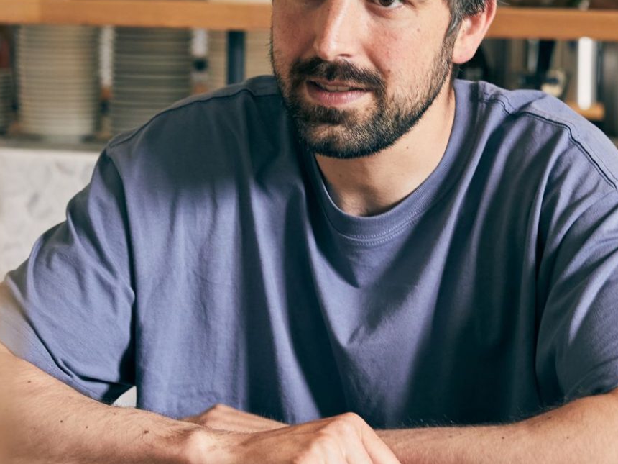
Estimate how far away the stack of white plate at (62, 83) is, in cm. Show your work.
Endpoints: (57, 25), (57, 142)
Real size ≈ 25.2 cm
Size in pixels = 142 − 25 = 117 px
Focal length ≈ 1290 px
Distance from the camera = focal length × real size / size in pixels = 1290 × 25.2 / 117 = 277.8 cm
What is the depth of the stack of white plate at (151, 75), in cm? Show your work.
Endpoints: (119, 27), (119, 135)
Real size ≈ 22.6 cm
Size in pixels = 135 − 27 = 108 px
Distance from the camera = focal length × real size / size in pixels = 1290 × 22.6 / 108 = 269.9 cm
